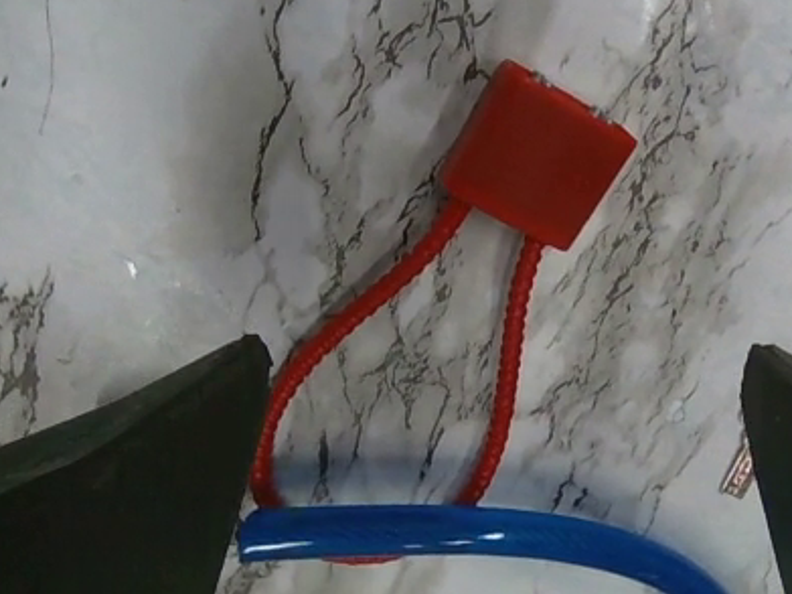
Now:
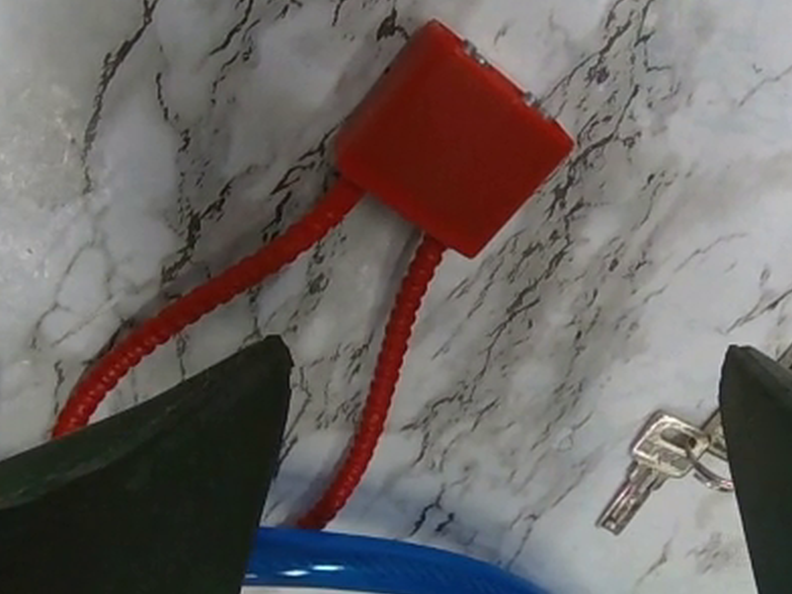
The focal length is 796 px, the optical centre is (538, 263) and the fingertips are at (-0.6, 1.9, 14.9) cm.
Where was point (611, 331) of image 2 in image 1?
[703, 307]
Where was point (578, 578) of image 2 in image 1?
[712, 544]
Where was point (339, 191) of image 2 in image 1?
[450, 211]
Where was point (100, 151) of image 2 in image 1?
[264, 205]
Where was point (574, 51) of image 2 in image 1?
[628, 66]
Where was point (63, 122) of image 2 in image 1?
[236, 186]
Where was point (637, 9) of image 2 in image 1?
[676, 21]
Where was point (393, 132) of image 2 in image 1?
[486, 154]
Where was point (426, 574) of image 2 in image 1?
[565, 539]
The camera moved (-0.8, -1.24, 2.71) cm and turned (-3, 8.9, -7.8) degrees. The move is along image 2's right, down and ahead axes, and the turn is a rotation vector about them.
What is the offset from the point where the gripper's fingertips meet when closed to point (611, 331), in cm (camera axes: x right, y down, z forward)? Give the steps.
Match in image 1: (703, 307)
Lens distortion: small
Corrected for the turn = (703, 307) rotated by (3, -8.9, 7.8) degrees = (573, 278)
Shift in y = 278 - 331 = -53 px
Pixels from centre = 278 - 263 = 15 px
Depth = (focal length * move down - pixels from centre * move ahead) / shift = (796 * (-1.24) - 15 * 2.71) / (-53) = (-987.04 - 40.65) / (-53) = -1027.69 / (-53) = 19.4 cm
Right of the camera = (x - centre x) * depth / focal length = (611 - 538) * 19.4 / 796 = 1.8 cm
Down from the camera = (y - centre y) * depth / focal length = (331 - 263) * 19.4 / 796 = 1.7 cm
From the fingertips = (right, down, depth) - fingertips = (1.8, 1.7, 19.4) - (-0.6, 1.9, 14.9) = (2.4, -0.2, 4.5) cm
Between the fingers? no
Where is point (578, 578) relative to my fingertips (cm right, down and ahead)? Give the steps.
Match in image 1: (712, 544)
Lens distortion: small
Corrected for the turn = (712, 544) rotated by (3, -8.9, 7.8) degrees = (549, 505)
Shift in y = 505 - 578 = -73 px
Pixels from centre = 505 - 263 = 242 px
Depth = (focal length * move down - pixels from centre * move ahead) / shift = (796 * (-1.24) - 242 * 2.71) / (-73) = (-987.04 - 655.82) / (-73) = -1642.86 / (-73) = 22.5 cm
Right of the camera = (x - centre x) * depth / focal length = (578 - 538) * 22.5 / 796 = 1.1 cm
Down from the camera = (y - centre y) * depth / focal length = (578 - 263) * 22.5 / 796 = 8.9 cm
From the fingertips = (right, down, depth) - fingertips = (1.1, 8.9, 22.5) - (-0.6, 1.9, 14.9) = (1.7, 7.0, 7.6) cm
Between the fingers? no
